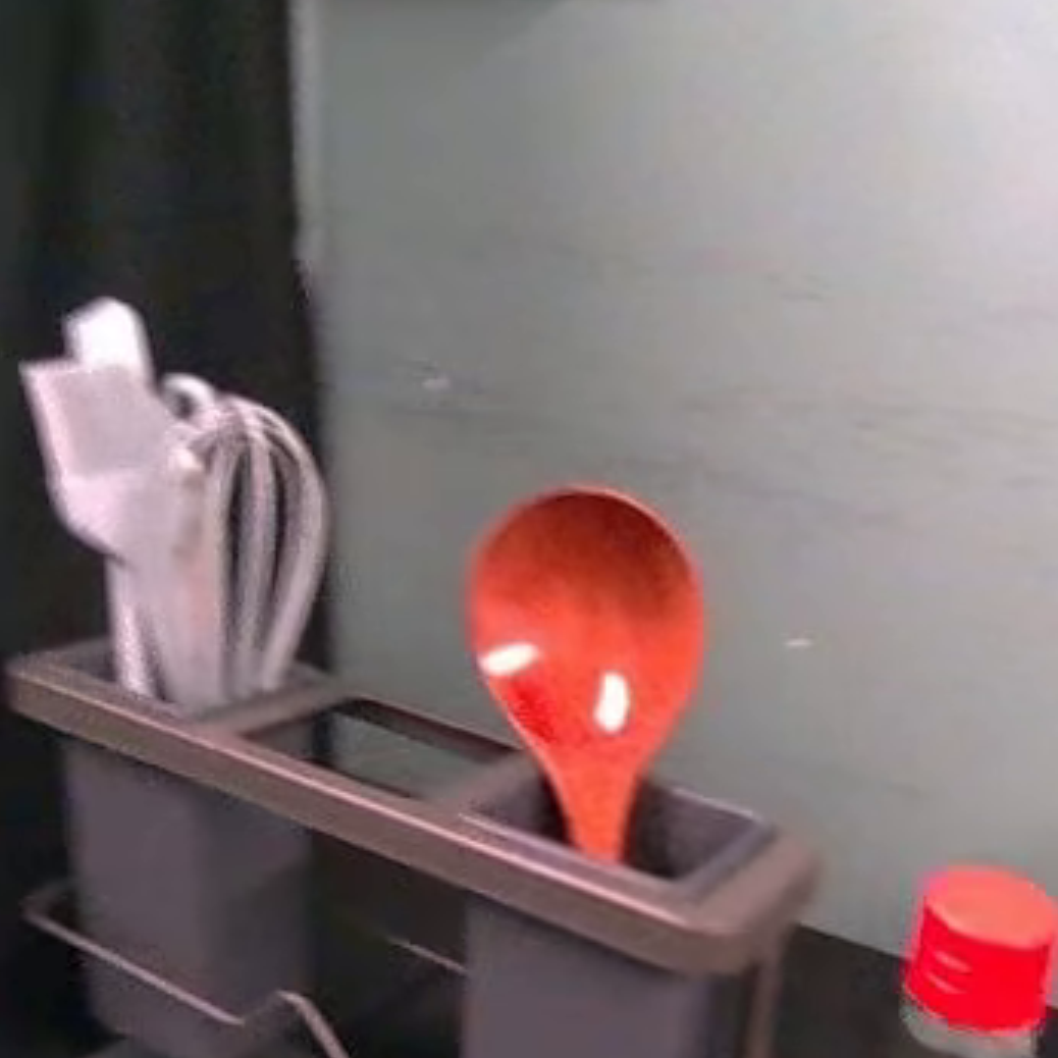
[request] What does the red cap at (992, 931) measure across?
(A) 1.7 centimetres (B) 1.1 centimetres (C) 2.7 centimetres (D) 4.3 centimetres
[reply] C
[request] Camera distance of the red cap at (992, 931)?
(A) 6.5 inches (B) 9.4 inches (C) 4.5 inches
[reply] B
